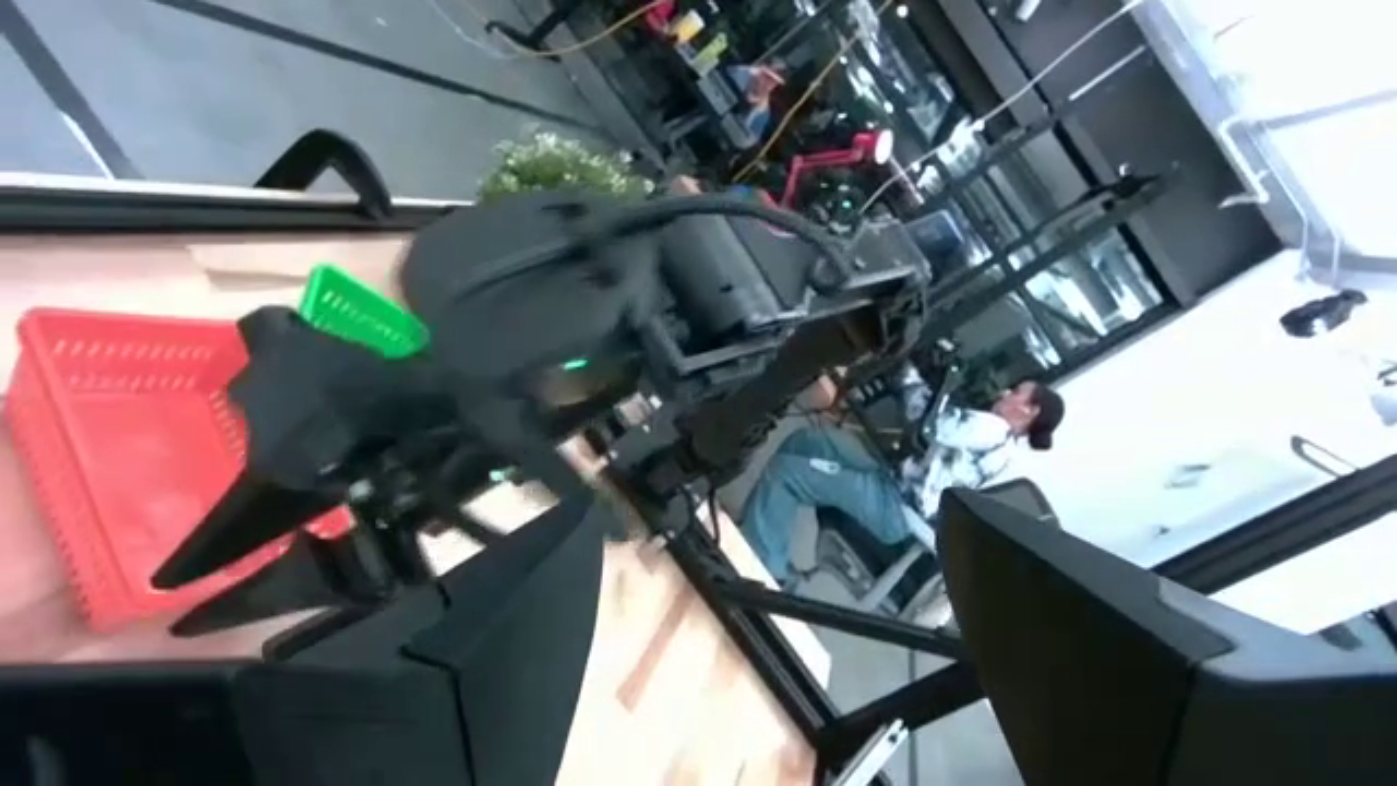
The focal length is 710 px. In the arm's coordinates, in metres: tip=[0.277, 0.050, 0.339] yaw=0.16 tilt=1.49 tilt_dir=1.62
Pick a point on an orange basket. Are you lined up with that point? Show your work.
Orange basket: at (127, 429)
Spot straight below the gripper: below the picture
Error right in the picture ≈ -0.102 m
Error up in the picture ≈ 0.245 m
Picture right, in the arm's axes = (cos(yaw), sin(yaw)) = (cos(0.16), sin(0.16)) = (0.987, 0.159)
Picture up, in the arm's axes = (-sin(yaw), cos(yaw)) = (-0.159, 0.987)
Move = error right × picture right + error up × picture up = -0.102 × (0.987, 0.159) + 0.245 × (-0.159, 0.987) = (-0.140, 0.226) m
New position = tip + move = (0.277, 0.050) + (-0.140, 0.226) = (0.137, 0.276) m
Distance to move = √((-0.140)² + 0.226²) = 0.266 m
Lined up (within 0.02 m)? 0.266 ≥ 0.02, so no
